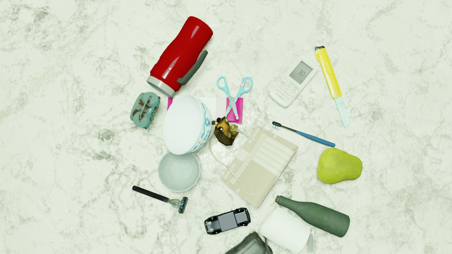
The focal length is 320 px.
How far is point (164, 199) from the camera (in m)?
0.801
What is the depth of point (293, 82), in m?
0.818
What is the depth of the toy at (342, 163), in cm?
78.5
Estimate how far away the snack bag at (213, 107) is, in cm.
83.7
